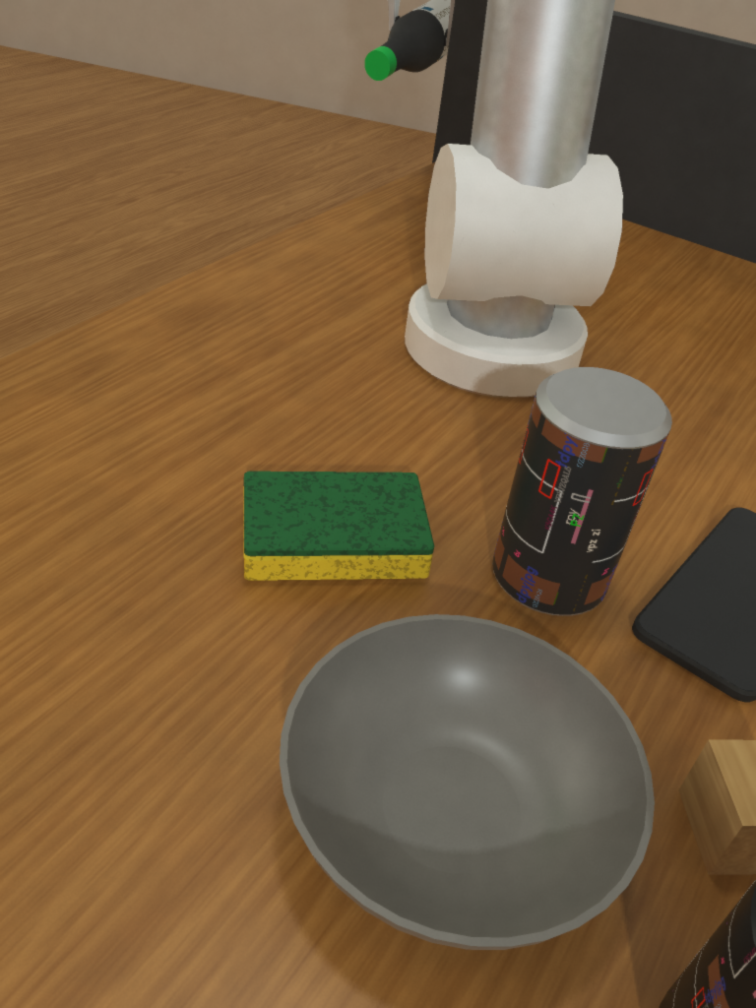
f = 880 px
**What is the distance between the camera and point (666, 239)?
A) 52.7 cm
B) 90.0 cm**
B) 90.0 cm

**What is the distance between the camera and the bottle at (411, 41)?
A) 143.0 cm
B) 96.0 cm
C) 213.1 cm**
B) 96.0 cm

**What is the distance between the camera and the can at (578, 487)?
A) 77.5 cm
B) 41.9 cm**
B) 41.9 cm

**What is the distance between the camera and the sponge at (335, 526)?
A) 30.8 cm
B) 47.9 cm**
B) 47.9 cm

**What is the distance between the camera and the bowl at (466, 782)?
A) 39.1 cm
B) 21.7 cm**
A) 39.1 cm

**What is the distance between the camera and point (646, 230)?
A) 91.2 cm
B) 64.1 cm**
A) 91.2 cm

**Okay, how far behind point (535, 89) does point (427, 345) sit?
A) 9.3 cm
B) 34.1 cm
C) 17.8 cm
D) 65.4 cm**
A) 9.3 cm

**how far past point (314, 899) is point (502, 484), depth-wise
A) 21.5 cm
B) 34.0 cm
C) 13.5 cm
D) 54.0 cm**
A) 21.5 cm

